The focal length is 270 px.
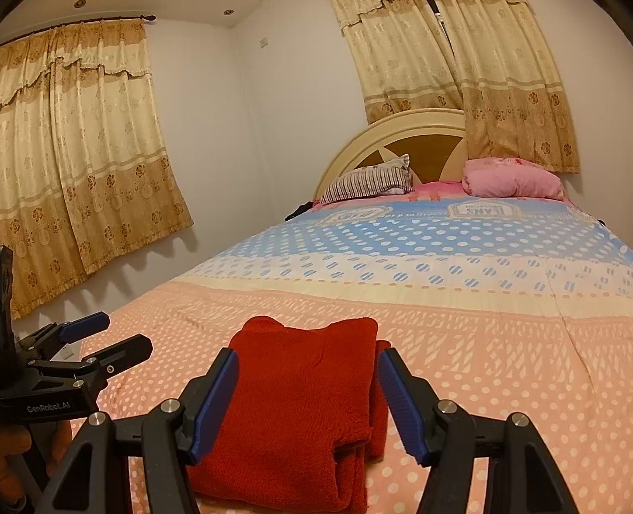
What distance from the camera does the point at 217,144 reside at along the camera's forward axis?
198.0 centimetres

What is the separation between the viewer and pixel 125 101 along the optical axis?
1250 millimetres

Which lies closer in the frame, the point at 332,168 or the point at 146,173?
the point at 146,173

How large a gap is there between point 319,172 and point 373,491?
7.249ft

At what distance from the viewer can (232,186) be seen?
2126 millimetres

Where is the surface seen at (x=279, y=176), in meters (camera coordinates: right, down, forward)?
(-0.330, -0.749, 2.397)

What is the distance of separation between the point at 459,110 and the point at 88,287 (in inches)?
100.76

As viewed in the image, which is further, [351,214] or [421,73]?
[421,73]

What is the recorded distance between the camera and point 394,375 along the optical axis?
0.303 feet

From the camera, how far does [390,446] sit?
0.619 feet

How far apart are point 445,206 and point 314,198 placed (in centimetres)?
135.0

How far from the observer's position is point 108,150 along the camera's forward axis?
1.21 m

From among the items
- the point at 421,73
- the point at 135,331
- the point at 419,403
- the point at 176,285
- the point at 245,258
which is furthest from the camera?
the point at 421,73

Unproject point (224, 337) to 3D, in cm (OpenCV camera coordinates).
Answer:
(-16.6, 14.2, 44.6)

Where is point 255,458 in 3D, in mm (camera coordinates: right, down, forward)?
(-47, 154, 161)

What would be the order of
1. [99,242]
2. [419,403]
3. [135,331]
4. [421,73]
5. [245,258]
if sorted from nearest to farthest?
[419,403]
[135,331]
[245,258]
[99,242]
[421,73]

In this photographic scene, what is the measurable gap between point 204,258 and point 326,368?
73.17 inches

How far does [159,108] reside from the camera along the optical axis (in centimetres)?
151.6

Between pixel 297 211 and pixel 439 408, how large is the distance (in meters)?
2.17

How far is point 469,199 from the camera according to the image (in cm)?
109.7

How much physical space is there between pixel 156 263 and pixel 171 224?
287 mm

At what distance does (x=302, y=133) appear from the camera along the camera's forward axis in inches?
83.61

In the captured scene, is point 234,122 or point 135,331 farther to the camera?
point 234,122
